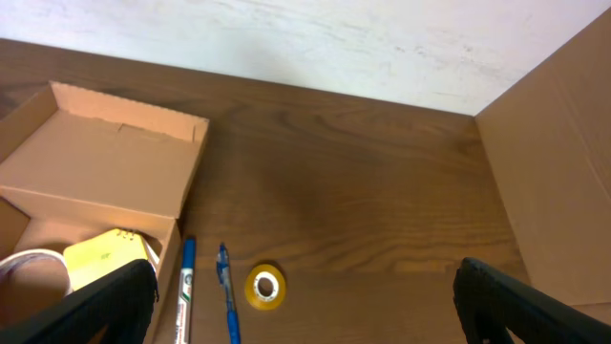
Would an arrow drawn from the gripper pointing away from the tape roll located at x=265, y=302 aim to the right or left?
right

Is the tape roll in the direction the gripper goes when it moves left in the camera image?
yes

